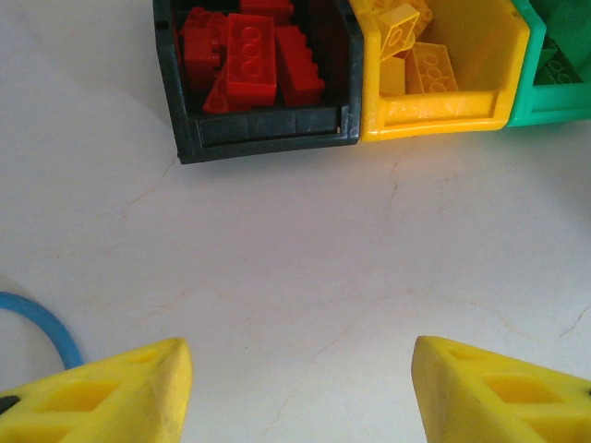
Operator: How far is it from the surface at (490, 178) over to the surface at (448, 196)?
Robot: ~44 millimeters
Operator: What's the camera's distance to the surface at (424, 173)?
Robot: ~282 millimeters
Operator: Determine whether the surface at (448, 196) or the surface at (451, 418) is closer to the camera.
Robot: The surface at (451, 418)
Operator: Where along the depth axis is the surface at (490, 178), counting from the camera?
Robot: ~289 millimeters
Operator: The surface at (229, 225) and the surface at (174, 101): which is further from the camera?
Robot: The surface at (229, 225)
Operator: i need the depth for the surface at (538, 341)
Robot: ~239 millimeters
